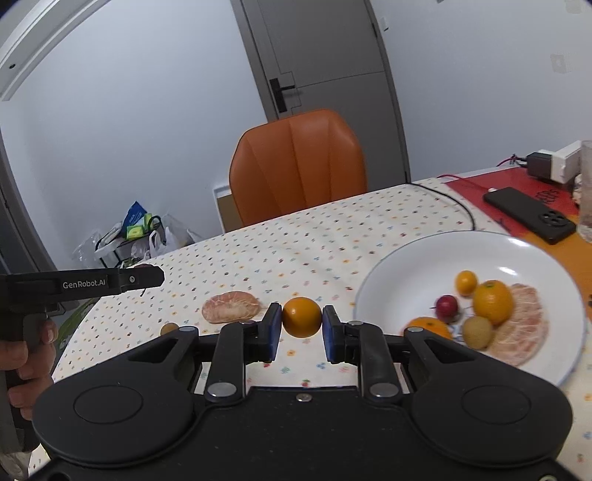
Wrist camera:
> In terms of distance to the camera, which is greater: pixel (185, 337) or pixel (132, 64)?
Pixel (132, 64).
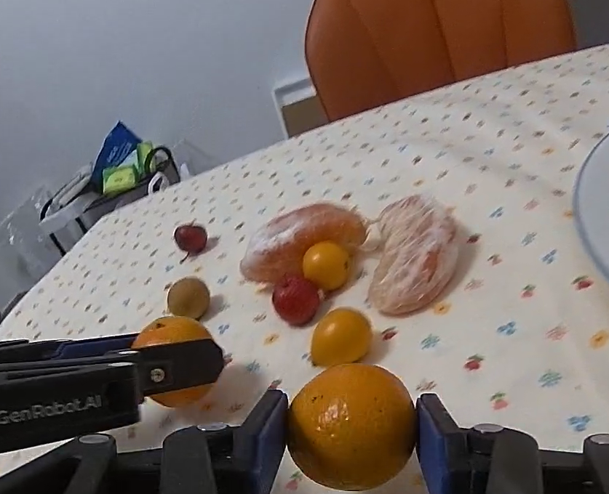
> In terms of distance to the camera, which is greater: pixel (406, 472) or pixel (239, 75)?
Pixel (239, 75).
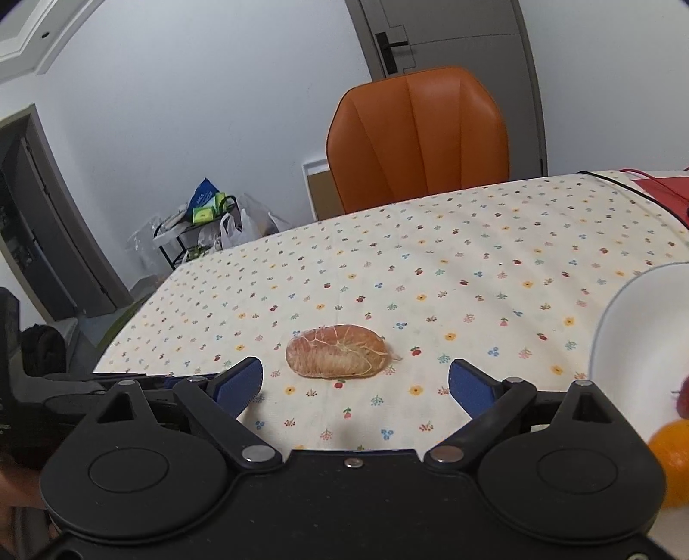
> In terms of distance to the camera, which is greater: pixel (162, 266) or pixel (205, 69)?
Pixel (162, 266).
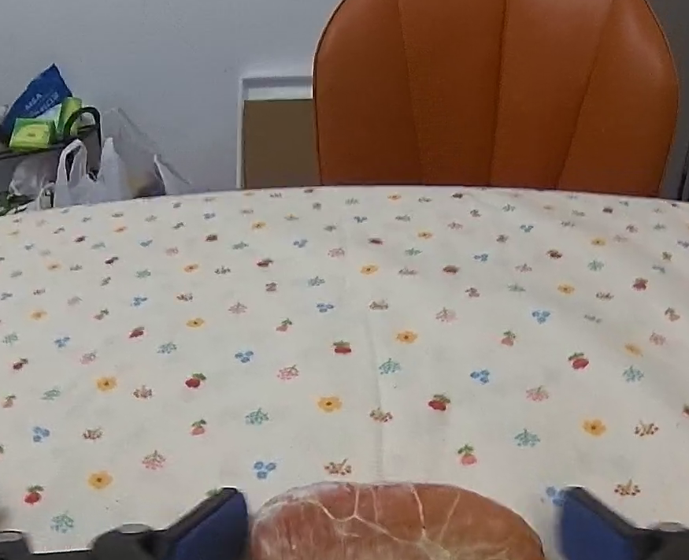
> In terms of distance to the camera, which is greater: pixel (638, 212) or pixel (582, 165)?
Pixel (582, 165).
